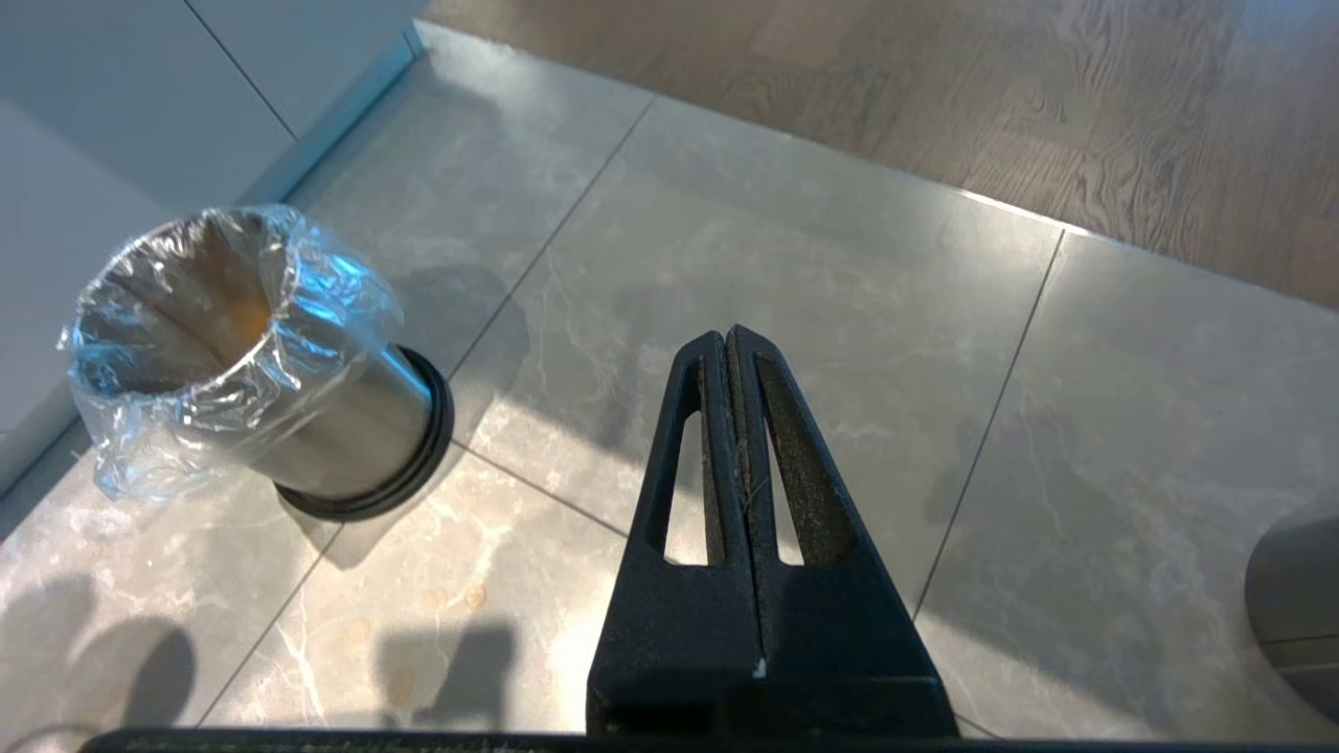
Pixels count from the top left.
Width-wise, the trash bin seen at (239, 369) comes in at 22 centimetres.
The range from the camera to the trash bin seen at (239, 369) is 52 centimetres.
